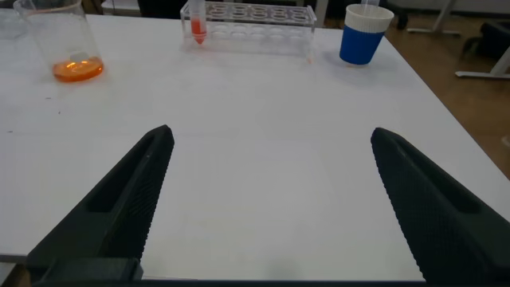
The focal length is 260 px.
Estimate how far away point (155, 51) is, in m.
0.497
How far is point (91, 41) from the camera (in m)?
0.399
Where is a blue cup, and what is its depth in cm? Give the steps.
Location: (369, 18)
Opposite edges: (344, 31), (381, 37)
Size in pixels = √((381 − 344)² + (37 − 31)²) = 37 px
Physical size ≈ 6.4 cm
Distance from the camera = focal length × physical size ÷ size in pixels = 260 × 6.4 ÷ 37 = 45.0 cm
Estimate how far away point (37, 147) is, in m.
0.304
